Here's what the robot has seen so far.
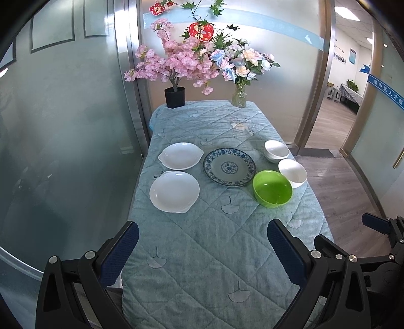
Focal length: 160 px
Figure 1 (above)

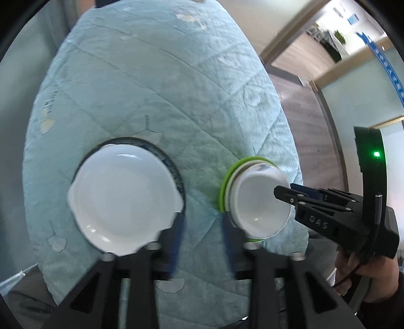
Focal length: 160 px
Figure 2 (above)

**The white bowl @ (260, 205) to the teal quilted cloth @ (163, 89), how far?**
Roughly 246 millimeters

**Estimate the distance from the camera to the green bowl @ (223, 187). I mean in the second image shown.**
Roughly 191 millimeters

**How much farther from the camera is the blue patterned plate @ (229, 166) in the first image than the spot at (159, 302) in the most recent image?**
332 millimeters

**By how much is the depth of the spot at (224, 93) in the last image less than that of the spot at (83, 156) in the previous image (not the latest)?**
320 millimeters

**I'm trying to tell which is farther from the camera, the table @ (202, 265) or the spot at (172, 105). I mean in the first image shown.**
The spot at (172, 105)

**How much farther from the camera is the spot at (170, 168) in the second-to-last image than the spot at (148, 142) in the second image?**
301 millimeters

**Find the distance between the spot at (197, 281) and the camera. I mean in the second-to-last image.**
Roughly 284 millimeters

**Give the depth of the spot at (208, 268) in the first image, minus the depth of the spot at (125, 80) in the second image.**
86 millimeters

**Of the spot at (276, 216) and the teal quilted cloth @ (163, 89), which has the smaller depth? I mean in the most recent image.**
The spot at (276, 216)

